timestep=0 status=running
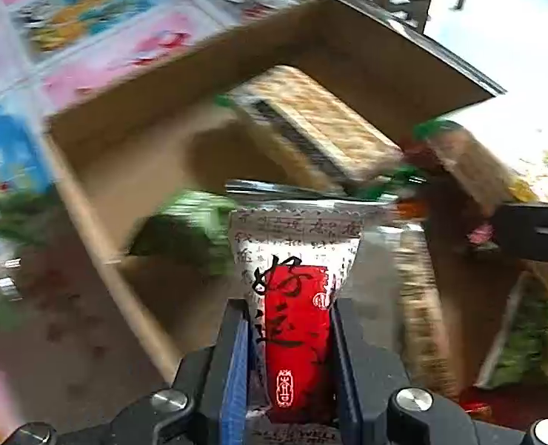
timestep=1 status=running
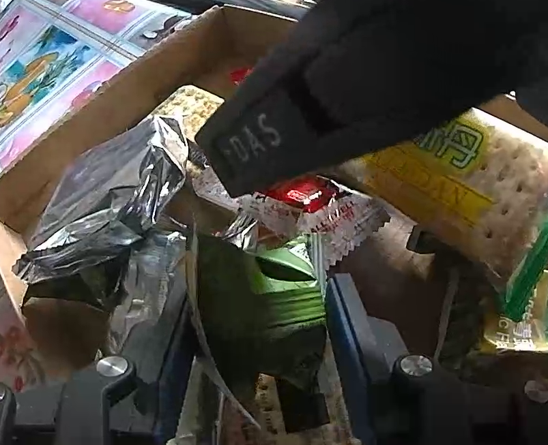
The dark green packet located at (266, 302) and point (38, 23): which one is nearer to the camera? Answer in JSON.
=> {"estimate": "dark green packet located at (266, 302)"}
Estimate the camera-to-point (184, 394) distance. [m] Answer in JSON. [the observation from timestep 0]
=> {"estimate_m": 0.082}
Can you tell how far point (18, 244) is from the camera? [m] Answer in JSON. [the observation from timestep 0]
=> {"estimate_m": 0.211}
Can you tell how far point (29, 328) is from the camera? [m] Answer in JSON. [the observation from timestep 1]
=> {"estimate_m": 0.152}
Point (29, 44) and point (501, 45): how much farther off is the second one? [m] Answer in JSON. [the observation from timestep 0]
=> {"estimate_m": 1.257}
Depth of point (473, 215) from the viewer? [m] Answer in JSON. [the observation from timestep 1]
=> {"estimate_m": 0.124}
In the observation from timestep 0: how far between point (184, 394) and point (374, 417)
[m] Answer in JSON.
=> {"estimate_m": 0.036}
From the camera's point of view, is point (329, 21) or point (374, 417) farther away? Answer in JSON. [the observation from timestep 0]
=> {"estimate": "point (329, 21)"}
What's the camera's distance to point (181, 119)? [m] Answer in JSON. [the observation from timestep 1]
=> {"estimate_m": 0.217}
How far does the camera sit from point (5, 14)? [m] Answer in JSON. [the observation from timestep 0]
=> {"estimate_m": 0.362}
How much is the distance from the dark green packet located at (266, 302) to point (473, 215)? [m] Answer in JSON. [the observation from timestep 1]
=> {"estimate_m": 0.072}
